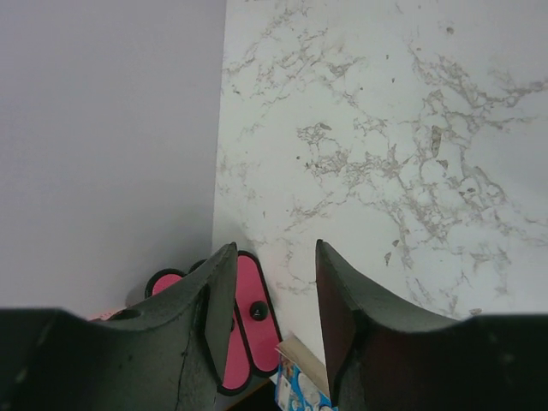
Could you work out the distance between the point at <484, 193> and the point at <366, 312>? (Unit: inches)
9.3

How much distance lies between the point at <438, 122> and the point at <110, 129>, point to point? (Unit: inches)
17.7

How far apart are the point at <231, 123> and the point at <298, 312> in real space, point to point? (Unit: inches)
12.7

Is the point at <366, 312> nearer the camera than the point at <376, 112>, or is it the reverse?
point at <366, 312>

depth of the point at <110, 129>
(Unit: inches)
19.8

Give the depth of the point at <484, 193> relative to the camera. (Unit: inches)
10.3

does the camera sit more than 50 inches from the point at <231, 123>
No.

